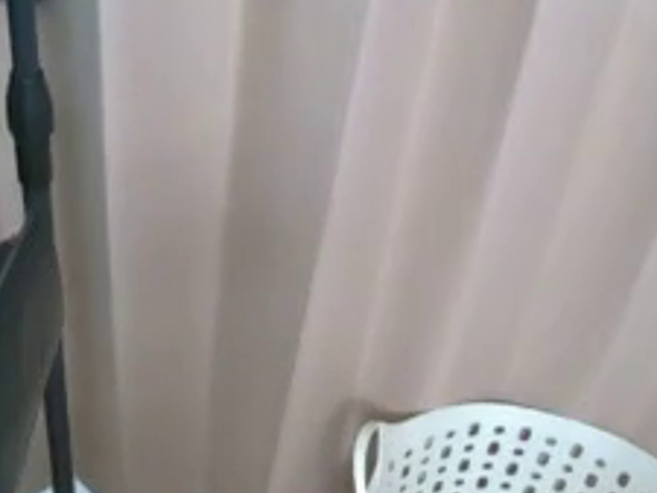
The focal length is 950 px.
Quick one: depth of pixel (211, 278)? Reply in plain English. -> Approximately 1089 mm.
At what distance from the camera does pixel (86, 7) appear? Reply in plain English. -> I'd estimate 882 mm.
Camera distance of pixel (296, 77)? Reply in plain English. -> 928 mm from the camera.
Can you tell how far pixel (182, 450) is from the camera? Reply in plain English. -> It's about 1253 mm away.
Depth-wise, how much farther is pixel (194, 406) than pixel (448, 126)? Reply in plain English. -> Just about 238 mm.
